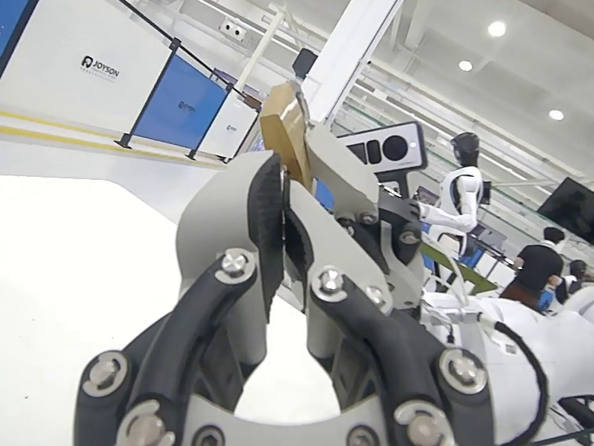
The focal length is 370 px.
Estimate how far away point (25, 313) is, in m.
0.323
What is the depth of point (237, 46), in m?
5.829
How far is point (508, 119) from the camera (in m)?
5.426
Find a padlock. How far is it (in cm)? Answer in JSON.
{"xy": [285, 133], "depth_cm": 13.7}
